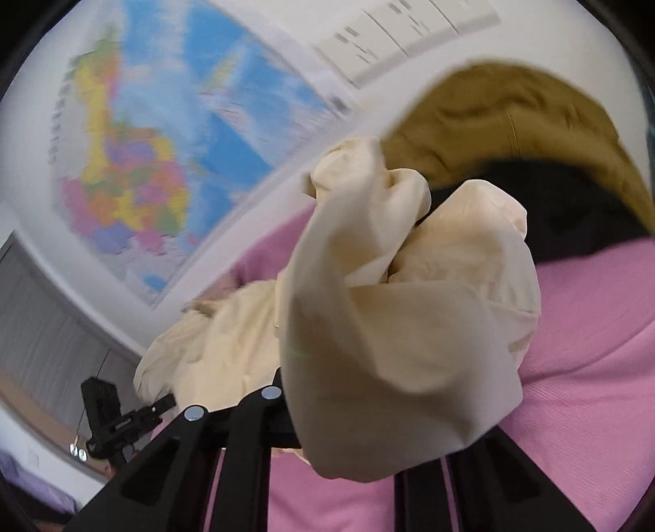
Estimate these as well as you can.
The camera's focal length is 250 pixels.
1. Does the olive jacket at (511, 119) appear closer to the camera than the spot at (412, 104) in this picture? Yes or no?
Yes.
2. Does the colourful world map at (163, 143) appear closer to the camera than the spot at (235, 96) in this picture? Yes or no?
No.
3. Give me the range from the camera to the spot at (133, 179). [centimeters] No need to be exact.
39 centimeters.
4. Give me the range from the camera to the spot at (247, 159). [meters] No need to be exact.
0.36 meters.
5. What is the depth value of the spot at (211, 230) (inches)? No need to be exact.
19 inches.
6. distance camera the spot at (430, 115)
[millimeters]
237 millimeters.
